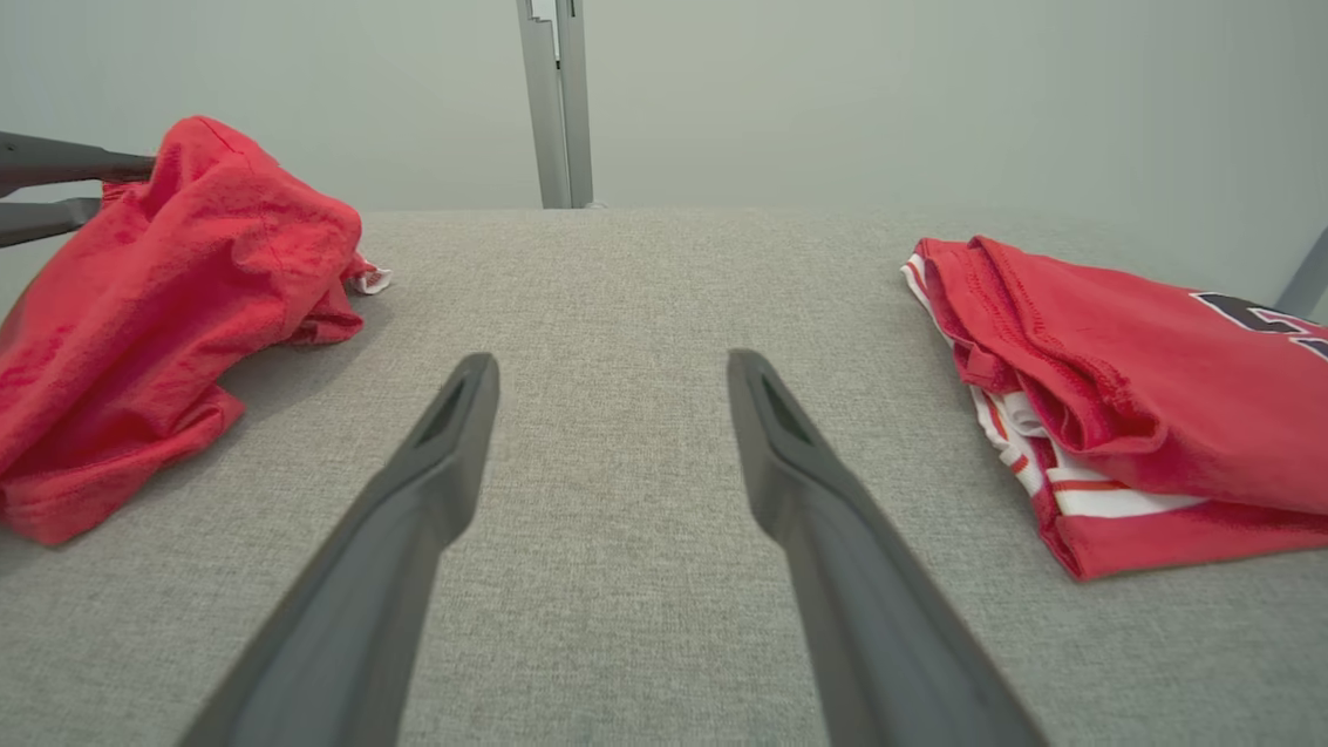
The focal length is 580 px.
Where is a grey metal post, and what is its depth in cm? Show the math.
Position in the image: (551, 56)
Opposite edges: (524, 56), (584, 53)
Apparent size = √((584 - 524)² + (56 - 53)²) = 60 px
True size ≈ 7.1 cm
Distance from the camera = focal length × true size / apparent size = 580 × 7.1 / 60 = 68.6 cm
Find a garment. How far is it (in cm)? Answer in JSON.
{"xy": [136, 314], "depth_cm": 21.8}
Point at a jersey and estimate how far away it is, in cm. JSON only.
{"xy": [1131, 395], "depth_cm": 18.9}
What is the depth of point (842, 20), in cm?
63.3
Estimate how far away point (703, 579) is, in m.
0.193
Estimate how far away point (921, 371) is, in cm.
26.8
